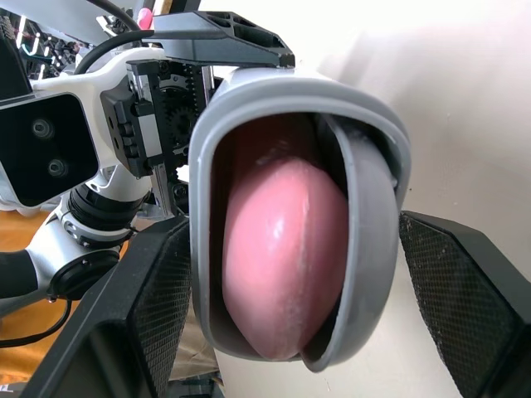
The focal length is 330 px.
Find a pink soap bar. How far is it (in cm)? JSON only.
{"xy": [286, 225], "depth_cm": 5.7}
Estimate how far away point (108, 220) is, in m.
0.291
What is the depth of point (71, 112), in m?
0.142
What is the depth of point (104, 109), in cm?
15.2
